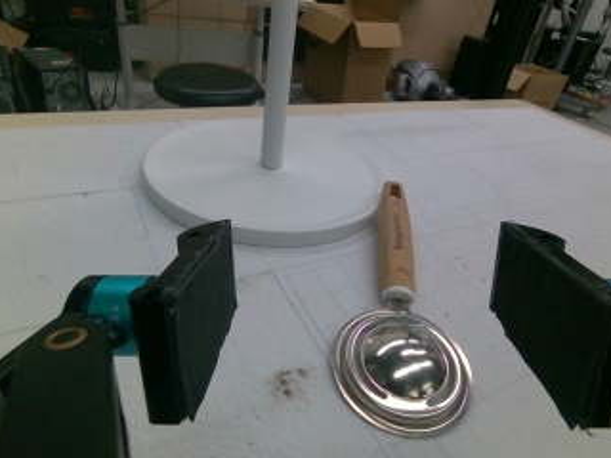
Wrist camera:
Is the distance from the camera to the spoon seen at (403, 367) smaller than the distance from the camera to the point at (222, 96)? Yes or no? Yes
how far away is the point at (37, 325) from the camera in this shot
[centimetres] It's roughly 21.7 cm from the lens.
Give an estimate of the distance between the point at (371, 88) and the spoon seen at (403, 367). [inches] roughly 94.0 in
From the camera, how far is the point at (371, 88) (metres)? About 2.404 m from the camera.
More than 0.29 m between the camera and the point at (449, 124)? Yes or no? Yes
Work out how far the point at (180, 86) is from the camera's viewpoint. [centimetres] Maybe 120.6 cm.
